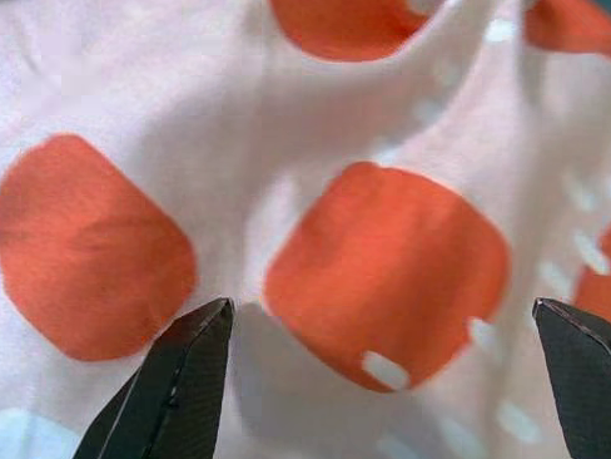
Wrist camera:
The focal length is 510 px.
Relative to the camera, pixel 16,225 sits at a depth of 4.3 inches.
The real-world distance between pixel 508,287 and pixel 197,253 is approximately 3.0 inches.
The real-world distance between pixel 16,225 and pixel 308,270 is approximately 2.5 inches.
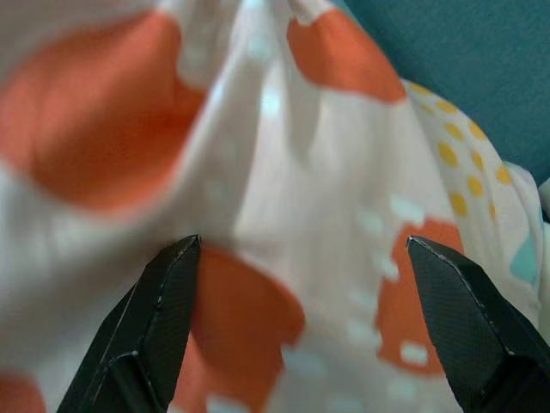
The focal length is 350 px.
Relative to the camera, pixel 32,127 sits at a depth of 3.2 inches.
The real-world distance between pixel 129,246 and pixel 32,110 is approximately 1.6 inches.
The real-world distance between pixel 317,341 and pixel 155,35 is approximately 4.2 inches.
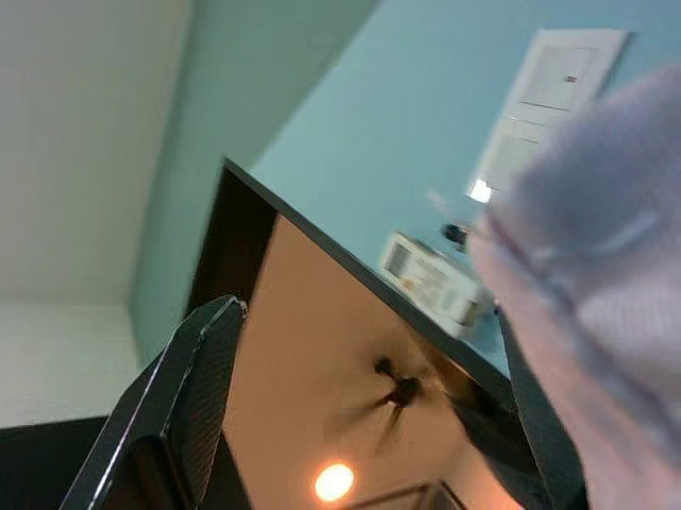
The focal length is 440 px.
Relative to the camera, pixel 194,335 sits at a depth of 3.3 inches.
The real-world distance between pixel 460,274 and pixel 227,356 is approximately 9.7 inches.
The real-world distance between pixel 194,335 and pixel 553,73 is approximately 12.5 inches.
